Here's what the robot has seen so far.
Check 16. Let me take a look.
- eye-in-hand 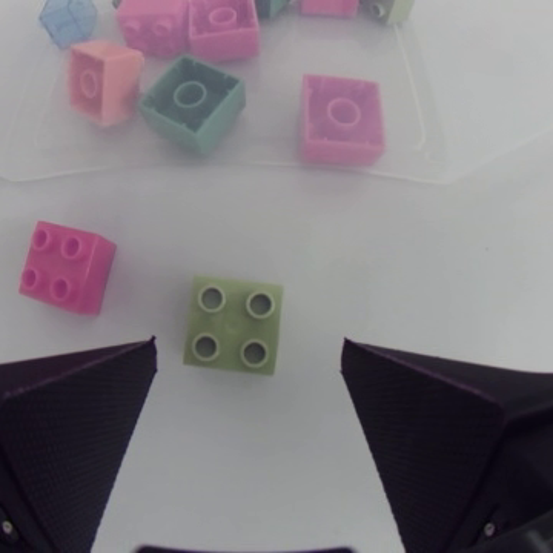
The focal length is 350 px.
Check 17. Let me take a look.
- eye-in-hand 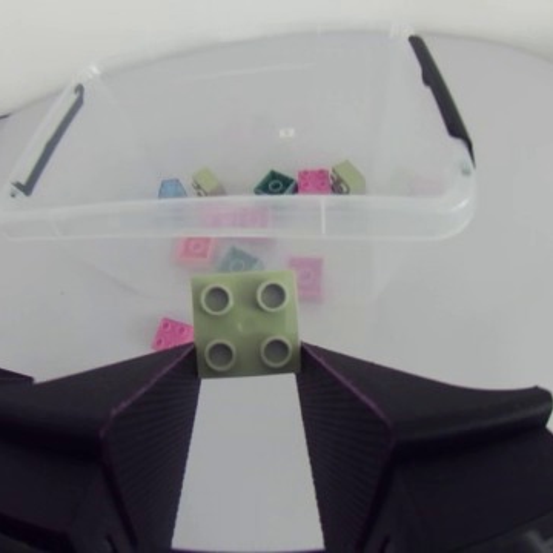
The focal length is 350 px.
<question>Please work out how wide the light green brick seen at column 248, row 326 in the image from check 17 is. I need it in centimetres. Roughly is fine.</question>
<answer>3 centimetres</answer>
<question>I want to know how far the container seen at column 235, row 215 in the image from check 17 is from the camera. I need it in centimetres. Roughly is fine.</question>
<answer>15 centimetres</answer>
